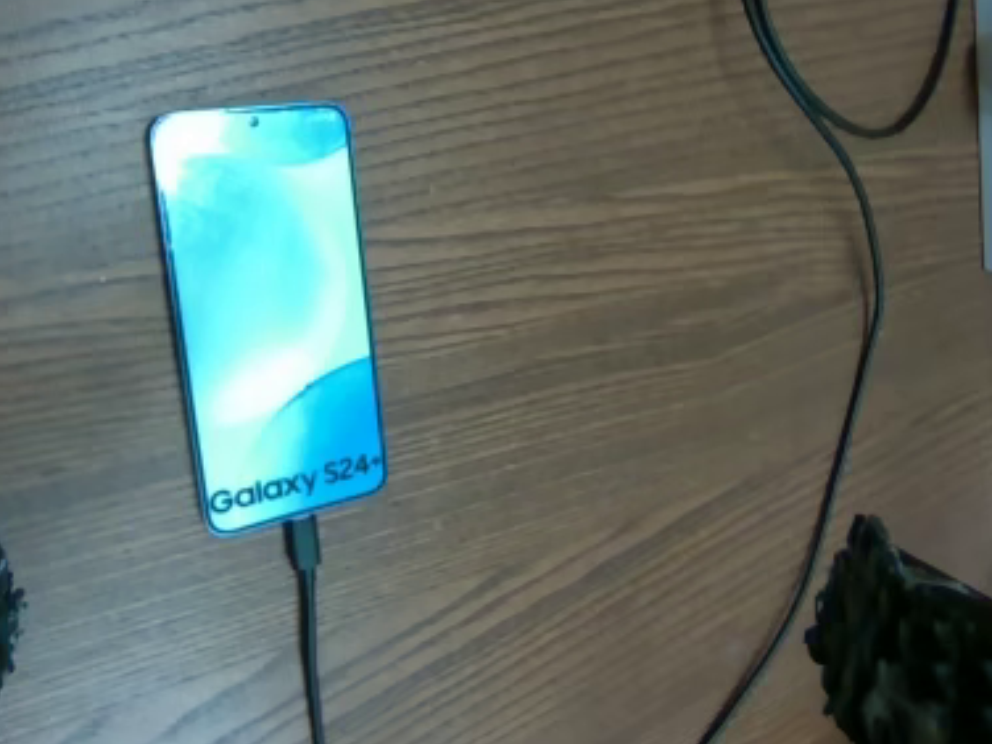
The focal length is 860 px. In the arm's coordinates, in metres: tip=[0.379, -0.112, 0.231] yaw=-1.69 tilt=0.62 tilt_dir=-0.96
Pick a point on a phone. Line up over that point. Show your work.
Phone: pixel (251, 164)
Where the gripper would land: (112, 331)
Error right in the picture ≈ 0.048 m
Error up in the picture ≈ 0.060 m
Picture right, in the arm's axes = (cos(yaw), sin(yaw)) = (cos(-1.69), sin(-1.69)) = (-0.119, -0.993)
Picture up, in the arm's axes = (-sin(yaw), cos(yaw)) = (0.993, -0.119)
Move = error right × picture right + error up × picture up = 0.048 × (-0.119, -0.993) + 0.060 × (0.993, -0.119) = (0.054, -0.055) m
Goal = tip + move = (0.379, -0.112) + (0.054, -0.055) = (0.433, -0.167) m
Length of the move = √(0.054² + (-0.055)²) = 0.077 m
Lined up to begin with (within 0.02 m)? 0.077 ≥ 0.02, so no
